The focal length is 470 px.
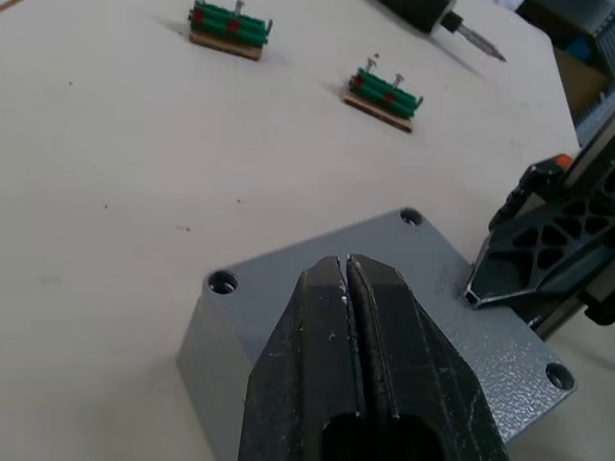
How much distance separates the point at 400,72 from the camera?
35.8 centimetres

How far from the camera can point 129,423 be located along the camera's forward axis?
13.9 centimetres

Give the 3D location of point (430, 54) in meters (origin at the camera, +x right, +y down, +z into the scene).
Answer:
(0.105, -0.151, 0.404)

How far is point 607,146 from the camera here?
0.17 metres

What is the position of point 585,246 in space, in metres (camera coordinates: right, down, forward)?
(0.087, 0.005, 0.147)

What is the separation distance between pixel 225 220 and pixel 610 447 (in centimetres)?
20.6

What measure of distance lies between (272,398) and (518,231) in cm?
11.2

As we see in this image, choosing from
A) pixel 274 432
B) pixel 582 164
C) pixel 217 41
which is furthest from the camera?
pixel 217 41

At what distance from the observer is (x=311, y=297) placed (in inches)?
3.00

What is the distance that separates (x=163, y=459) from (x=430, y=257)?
9.9 cm

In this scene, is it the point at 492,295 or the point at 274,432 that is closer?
the point at 274,432

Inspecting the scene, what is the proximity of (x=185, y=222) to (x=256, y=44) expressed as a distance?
141 mm

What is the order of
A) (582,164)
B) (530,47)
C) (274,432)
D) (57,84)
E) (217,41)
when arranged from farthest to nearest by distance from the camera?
(530,47)
(217,41)
(57,84)
(582,164)
(274,432)

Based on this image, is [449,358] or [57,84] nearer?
[449,358]

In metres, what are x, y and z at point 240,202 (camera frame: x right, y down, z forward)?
(-0.030, -0.013, 0.211)

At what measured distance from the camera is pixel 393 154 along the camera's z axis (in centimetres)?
28.7

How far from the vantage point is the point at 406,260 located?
136 millimetres

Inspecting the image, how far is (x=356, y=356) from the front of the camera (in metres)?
0.07

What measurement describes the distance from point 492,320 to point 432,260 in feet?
0.07

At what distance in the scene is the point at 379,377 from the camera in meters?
0.06

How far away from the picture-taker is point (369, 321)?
0.233 ft

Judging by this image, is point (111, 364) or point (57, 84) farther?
point (57, 84)
